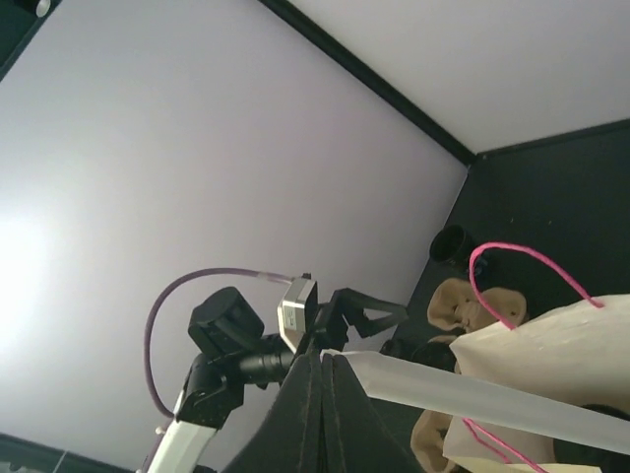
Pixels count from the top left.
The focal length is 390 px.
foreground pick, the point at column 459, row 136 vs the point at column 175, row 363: point at column 175, row 363
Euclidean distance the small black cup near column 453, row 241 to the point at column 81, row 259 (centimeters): 74.0
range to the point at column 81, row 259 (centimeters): 74.7
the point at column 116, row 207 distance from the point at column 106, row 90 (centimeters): 23.2
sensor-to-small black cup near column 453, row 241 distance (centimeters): 78.3
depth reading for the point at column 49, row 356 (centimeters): 73.2
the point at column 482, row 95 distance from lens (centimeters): 81.6
